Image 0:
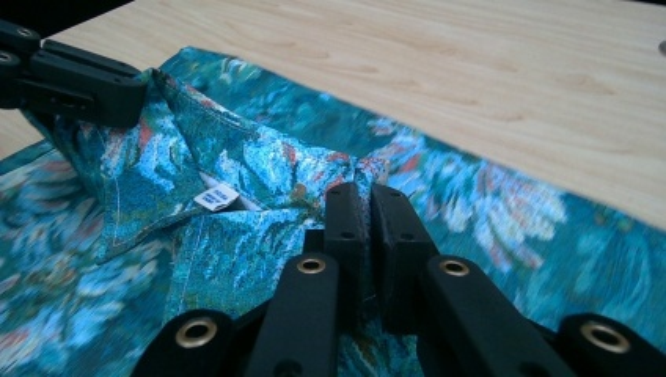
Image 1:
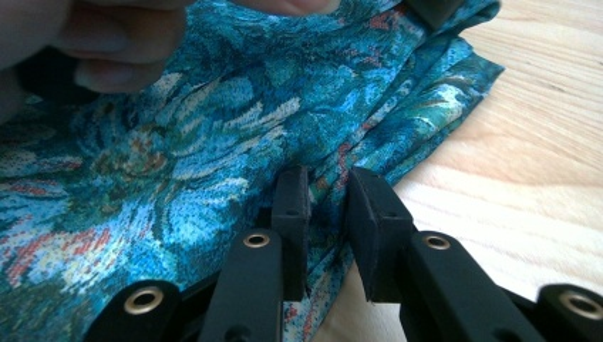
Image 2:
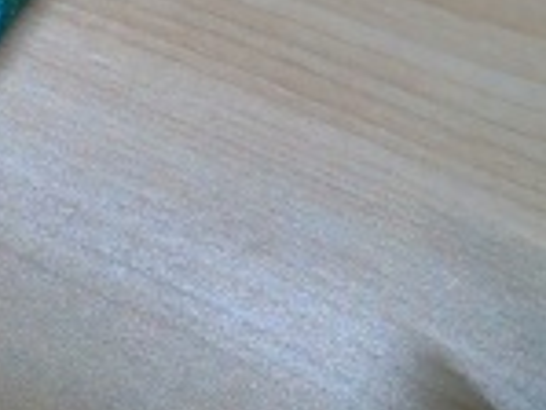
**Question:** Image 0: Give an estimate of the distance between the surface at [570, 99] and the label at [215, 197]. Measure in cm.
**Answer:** 25.6 centimetres

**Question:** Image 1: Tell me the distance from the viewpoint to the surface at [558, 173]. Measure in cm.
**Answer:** 12.1 centimetres

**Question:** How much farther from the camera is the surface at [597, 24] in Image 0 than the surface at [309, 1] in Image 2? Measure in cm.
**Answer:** 17.8 centimetres

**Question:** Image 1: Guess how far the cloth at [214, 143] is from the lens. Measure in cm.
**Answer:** 9.5 centimetres

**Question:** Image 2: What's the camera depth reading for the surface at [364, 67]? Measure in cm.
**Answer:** 13.4 centimetres

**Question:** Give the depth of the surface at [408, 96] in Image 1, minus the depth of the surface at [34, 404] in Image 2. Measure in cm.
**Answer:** 2.2 centimetres

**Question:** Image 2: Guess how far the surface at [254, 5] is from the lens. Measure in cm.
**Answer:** 13.5 centimetres

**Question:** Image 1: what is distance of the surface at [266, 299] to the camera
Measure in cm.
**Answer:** 5.2 centimetres

